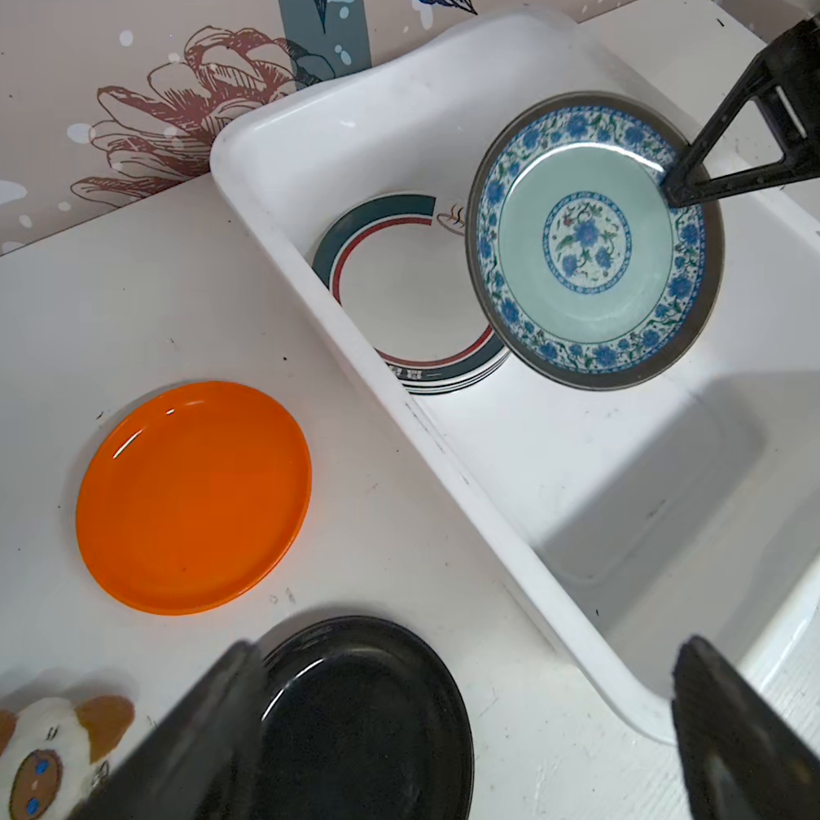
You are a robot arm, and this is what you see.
Question: Which object has the larger distance to the gripper's fingertips, the black plate located at (369, 756) or the teal floral plate located at (597, 264)?
Answer: black plate

Question: The orange plate located at (195, 491) won't move. To reach it, does the teal floral plate located at (597, 264) go up or down in the image?
Answer: down

Question: Looking at this image, if the gripper moves 10 centimetres forward, will the fingertips stop short of the orange plate located at (195, 491)? Yes or no?
Answer: yes

Question: To bring the black plate located at (369, 756) to the orange plate located at (195, 491), should the robot move it toward the left or the right side of the image?
Answer: left

Question: Should the small plush toy go left or right, in this view, to end up in line with the gripper?
Answer: right

Question: is the small plush toy down or up from the teal floral plate located at (597, 264) in the photo? one word answer
Answer: down

